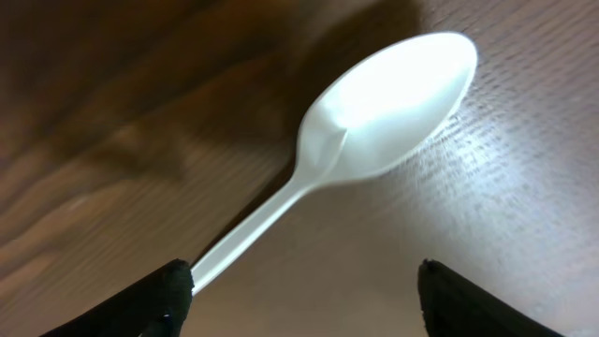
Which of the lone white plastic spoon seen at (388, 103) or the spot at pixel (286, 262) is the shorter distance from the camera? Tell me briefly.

It looks like the lone white plastic spoon seen at (388, 103) is nearer.

